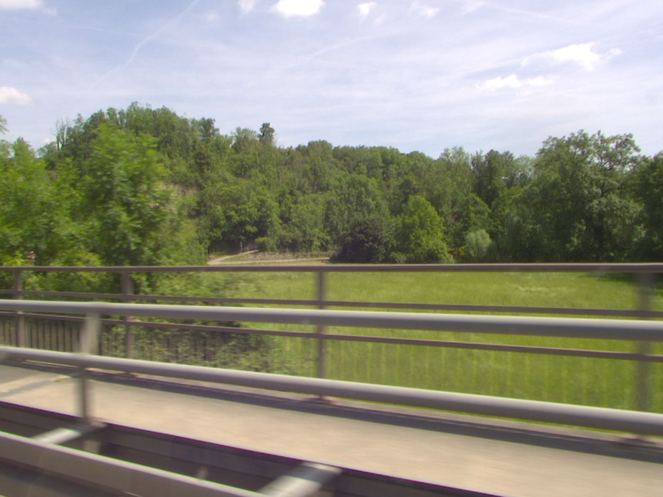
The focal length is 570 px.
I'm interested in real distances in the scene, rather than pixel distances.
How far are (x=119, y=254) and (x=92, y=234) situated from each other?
7.13 feet

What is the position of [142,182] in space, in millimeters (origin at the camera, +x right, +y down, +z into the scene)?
(-4009, -1337, 11895)

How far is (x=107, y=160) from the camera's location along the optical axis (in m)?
10.8

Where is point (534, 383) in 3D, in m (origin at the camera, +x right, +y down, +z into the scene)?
(7.59, 4.95, 22.16)

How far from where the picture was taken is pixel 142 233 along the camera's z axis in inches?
469

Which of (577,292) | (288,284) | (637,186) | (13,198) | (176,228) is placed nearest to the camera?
(176,228)

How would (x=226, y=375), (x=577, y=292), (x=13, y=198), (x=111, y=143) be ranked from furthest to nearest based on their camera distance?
(x=577, y=292) → (x=13, y=198) → (x=111, y=143) → (x=226, y=375)

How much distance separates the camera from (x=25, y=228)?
1219 cm

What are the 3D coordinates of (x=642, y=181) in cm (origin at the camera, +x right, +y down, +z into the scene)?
(4090, -844, 7979)

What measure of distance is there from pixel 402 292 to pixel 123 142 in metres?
44.4

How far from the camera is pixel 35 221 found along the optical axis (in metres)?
13.2

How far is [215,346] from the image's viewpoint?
10096 mm

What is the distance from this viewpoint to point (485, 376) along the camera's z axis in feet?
74.5

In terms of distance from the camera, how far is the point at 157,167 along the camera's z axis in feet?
38.1

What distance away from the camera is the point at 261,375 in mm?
10212

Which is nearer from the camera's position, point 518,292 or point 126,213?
point 126,213

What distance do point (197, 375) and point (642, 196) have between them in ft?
269

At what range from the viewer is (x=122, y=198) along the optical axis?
38.0 feet

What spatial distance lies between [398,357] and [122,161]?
18.1 meters

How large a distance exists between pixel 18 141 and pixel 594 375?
2216 centimetres

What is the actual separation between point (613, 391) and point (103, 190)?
18169mm

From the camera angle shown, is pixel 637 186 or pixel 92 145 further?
pixel 637 186

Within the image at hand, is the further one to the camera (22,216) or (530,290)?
(530,290)
